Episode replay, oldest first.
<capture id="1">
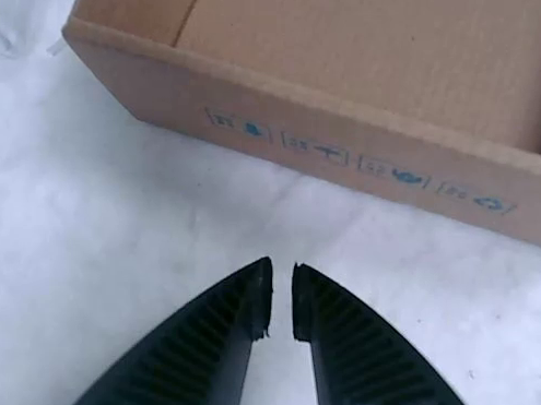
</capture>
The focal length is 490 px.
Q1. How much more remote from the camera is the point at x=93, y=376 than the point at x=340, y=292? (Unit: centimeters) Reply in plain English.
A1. The point at x=93, y=376 is farther by 3 cm.

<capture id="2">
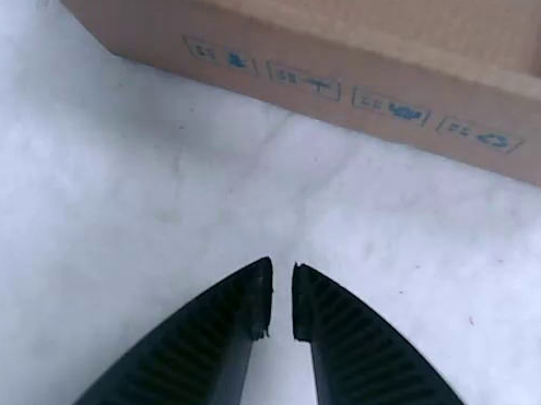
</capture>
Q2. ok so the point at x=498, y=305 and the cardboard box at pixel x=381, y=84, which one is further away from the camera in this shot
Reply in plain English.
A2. Probably the point at x=498, y=305.

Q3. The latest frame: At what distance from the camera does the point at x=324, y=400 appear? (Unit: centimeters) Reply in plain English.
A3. Somewhere near 10 cm.

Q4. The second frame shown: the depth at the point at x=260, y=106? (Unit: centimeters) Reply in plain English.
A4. It's about 16 cm away.

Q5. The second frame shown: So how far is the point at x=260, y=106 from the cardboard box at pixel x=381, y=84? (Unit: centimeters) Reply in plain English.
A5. Best guess: 6 cm.

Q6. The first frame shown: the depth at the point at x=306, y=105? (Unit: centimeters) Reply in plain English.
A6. Around 11 cm.

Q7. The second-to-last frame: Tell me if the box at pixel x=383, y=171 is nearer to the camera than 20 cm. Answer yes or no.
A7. Yes

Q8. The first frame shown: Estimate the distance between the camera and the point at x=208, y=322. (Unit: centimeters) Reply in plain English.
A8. Close to 11 cm.

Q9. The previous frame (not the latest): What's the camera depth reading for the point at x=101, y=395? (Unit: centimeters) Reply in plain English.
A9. 9 cm from the camera.

